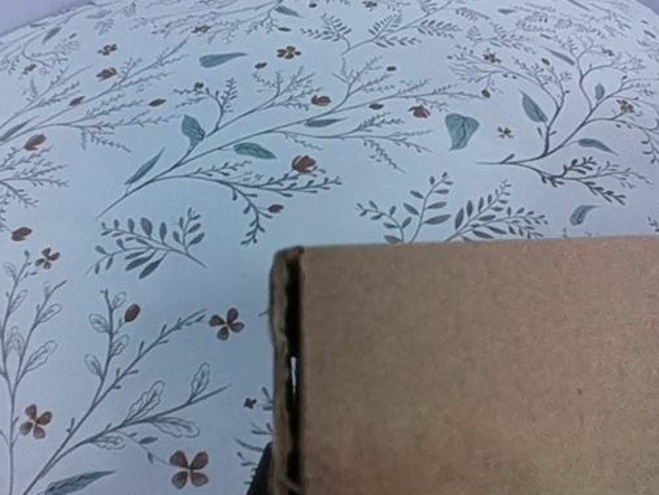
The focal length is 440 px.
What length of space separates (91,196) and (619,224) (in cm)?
26.5

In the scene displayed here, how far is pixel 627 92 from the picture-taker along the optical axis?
27.1cm

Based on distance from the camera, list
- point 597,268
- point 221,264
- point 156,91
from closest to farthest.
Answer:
point 597,268, point 221,264, point 156,91

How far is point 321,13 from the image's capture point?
12.27 inches

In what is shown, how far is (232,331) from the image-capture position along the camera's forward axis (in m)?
0.156

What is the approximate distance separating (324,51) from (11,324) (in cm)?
24.3

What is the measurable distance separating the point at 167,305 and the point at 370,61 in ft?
0.653

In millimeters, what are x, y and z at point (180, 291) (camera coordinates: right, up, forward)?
(-58, -17, 165)

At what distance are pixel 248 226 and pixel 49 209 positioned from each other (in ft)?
0.343

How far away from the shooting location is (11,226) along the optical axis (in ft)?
0.595

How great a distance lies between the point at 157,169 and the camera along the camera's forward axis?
205mm

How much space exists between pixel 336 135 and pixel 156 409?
0.155 metres

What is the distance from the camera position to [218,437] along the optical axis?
133 mm

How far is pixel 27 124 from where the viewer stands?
0.757 ft

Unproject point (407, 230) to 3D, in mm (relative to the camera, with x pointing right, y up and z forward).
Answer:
(33, 7, 187)

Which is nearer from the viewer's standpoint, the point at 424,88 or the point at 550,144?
the point at 550,144

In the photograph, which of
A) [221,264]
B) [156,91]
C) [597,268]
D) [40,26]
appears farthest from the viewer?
[40,26]

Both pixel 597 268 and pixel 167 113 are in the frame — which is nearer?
pixel 597 268

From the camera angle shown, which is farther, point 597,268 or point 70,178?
point 70,178

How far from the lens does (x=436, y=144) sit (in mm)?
220

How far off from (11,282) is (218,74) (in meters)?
0.173

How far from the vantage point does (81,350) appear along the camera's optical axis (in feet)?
0.485

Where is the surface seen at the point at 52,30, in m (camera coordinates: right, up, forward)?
(-0.252, 0.199, 0.316)
